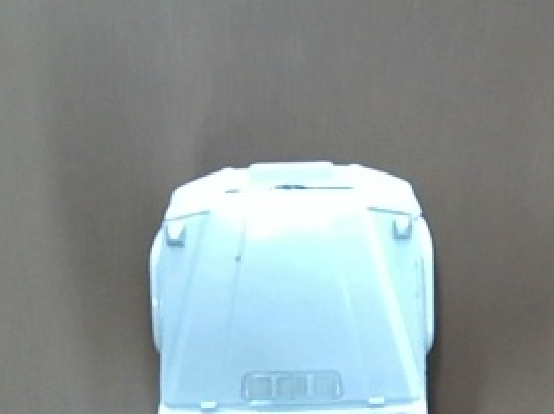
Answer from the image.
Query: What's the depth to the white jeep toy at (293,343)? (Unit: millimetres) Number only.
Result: 135
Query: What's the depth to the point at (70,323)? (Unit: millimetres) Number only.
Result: 167
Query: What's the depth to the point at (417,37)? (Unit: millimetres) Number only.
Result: 158
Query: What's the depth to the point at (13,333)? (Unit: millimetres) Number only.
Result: 168
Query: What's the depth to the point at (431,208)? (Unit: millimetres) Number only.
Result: 160
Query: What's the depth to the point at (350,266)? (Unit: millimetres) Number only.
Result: 136
